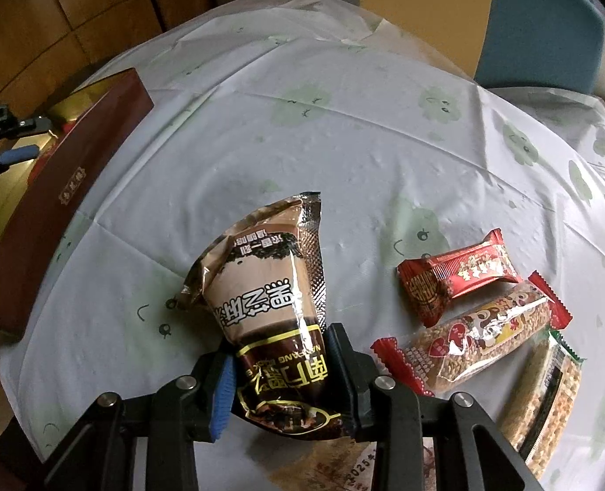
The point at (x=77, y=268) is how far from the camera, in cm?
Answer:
14.1 cm
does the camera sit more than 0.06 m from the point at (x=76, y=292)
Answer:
yes
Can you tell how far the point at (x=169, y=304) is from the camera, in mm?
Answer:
131 mm
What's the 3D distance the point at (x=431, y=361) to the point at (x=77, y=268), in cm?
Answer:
21.9 cm
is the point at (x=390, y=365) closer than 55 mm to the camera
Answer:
no
